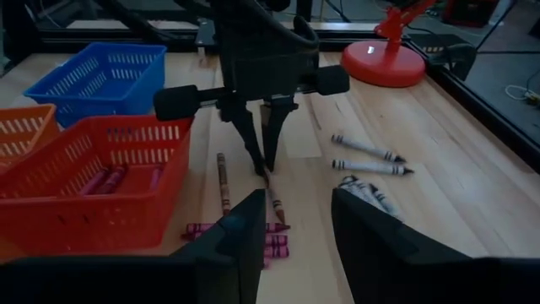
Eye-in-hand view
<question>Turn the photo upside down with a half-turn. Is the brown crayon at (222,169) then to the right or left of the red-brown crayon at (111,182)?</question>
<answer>left</answer>
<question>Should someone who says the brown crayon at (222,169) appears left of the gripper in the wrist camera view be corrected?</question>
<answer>no</answer>
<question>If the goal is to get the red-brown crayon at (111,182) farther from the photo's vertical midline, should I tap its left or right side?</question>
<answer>right</answer>
